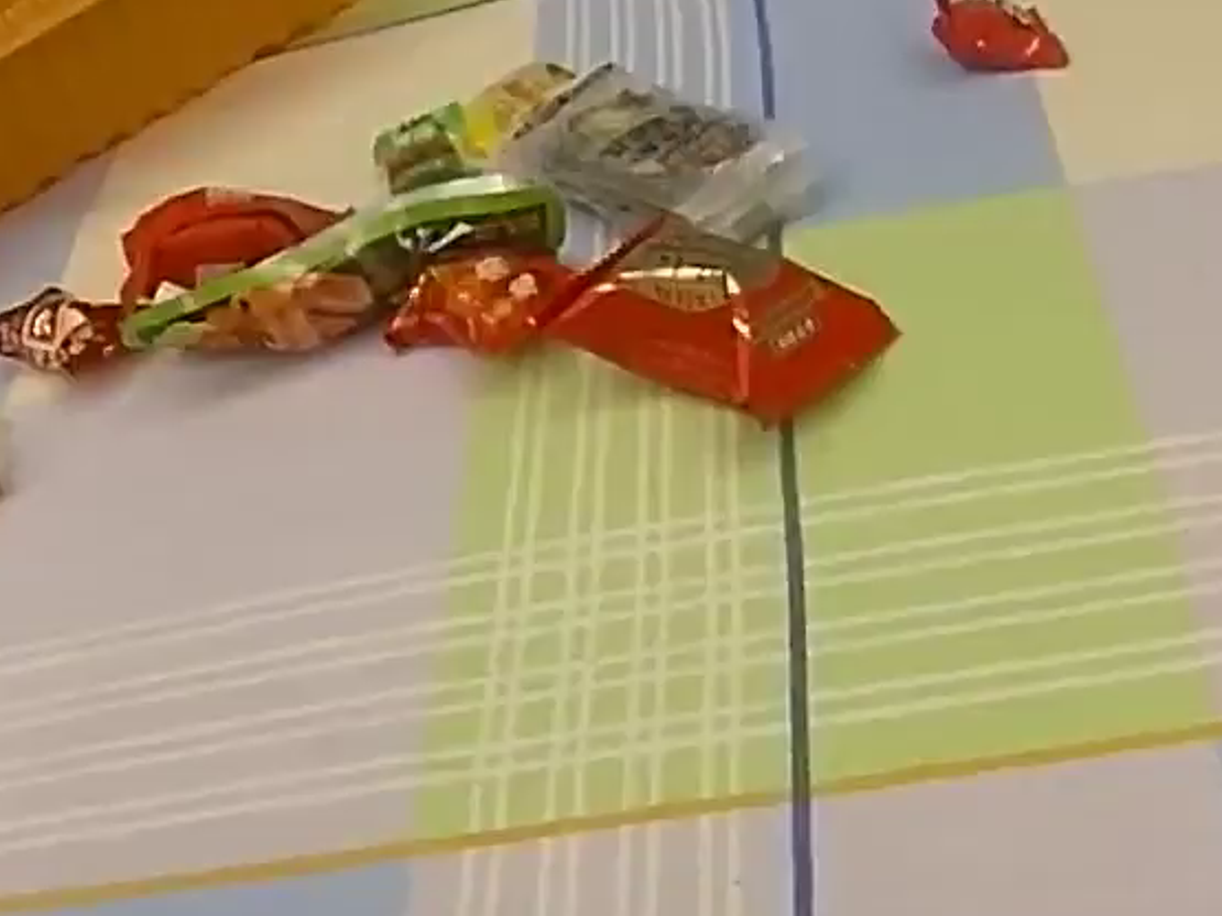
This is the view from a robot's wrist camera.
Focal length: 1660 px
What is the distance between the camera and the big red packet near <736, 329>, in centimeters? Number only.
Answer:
34.3
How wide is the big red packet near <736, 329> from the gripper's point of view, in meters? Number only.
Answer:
0.035
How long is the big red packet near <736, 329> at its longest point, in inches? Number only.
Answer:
2.6
